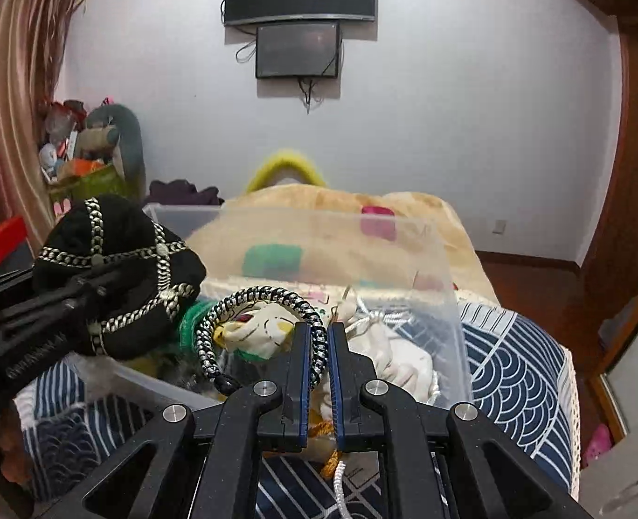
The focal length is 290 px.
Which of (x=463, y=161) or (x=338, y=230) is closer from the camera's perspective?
(x=338, y=230)

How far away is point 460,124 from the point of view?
123.1 centimetres

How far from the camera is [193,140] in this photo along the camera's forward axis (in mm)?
1388

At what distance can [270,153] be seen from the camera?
4.643ft

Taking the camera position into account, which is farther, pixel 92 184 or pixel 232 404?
pixel 92 184

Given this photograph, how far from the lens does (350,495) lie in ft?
0.385

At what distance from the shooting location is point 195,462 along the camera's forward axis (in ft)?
0.194

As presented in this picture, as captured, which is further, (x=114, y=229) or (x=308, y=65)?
(x=308, y=65)

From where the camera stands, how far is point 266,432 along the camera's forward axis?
6.6cm

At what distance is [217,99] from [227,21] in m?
0.435

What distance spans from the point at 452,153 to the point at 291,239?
1.409 meters

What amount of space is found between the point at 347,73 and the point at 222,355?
1407mm

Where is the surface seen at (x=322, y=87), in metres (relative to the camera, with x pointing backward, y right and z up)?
(-1.218, 0.022, 0.826)

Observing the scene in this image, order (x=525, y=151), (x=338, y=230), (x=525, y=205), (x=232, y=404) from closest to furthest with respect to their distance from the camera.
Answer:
(x=232, y=404) < (x=338, y=230) < (x=525, y=151) < (x=525, y=205)

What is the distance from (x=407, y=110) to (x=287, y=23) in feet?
2.367

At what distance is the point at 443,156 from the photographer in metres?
1.335

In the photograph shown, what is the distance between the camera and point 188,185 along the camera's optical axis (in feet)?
2.897

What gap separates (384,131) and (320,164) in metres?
0.368

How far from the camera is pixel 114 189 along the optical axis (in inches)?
50.03

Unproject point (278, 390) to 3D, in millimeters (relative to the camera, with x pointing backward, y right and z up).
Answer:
(-78, -12, -38)

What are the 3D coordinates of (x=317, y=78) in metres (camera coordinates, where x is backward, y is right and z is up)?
(-1.193, -0.003, 0.868)

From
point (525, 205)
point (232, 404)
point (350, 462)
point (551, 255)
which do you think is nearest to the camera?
point (232, 404)

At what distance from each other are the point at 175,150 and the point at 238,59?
24.57 inches
